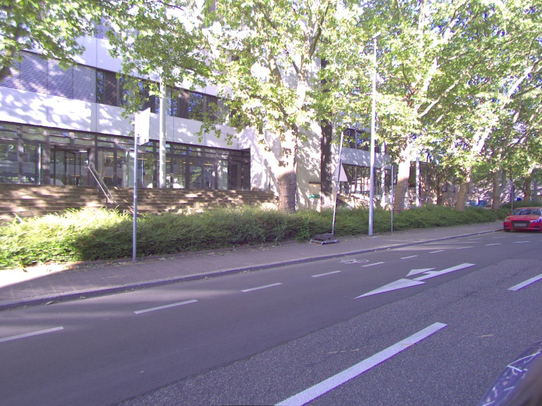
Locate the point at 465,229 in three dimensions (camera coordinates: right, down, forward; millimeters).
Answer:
(10530, 1396, 19106)

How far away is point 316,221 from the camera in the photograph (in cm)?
1294

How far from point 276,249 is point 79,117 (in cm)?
1509

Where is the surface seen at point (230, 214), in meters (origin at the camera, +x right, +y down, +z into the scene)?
(-1.30, 0.36, 10.68)

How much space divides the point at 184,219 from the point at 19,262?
444 cm

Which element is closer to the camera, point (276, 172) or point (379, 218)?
point (276, 172)

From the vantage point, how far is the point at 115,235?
8.20 meters

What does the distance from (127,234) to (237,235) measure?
3.33 metres

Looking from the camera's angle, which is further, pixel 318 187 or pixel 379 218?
pixel 318 187

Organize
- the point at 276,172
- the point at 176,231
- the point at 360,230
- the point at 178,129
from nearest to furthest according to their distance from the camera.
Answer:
the point at 176,231 → the point at 276,172 → the point at 360,230 → the point at 178,129

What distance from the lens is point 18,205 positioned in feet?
39.8

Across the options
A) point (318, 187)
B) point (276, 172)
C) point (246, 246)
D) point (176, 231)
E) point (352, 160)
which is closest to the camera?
point (176, 231)

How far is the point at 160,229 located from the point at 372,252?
6.59m

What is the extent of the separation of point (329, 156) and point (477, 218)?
10.9 meters

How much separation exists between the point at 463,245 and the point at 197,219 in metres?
9.81

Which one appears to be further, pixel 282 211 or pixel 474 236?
pixel 474 236

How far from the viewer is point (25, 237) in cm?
705

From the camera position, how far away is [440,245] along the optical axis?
1299 centimetres

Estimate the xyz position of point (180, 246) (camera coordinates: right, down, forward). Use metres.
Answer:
(-2.50, 1.15, 9.14)

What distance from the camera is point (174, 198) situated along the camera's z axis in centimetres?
1726

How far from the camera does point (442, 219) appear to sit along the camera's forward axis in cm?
2059

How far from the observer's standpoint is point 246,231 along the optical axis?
10576mm

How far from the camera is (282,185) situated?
12894 millimetres
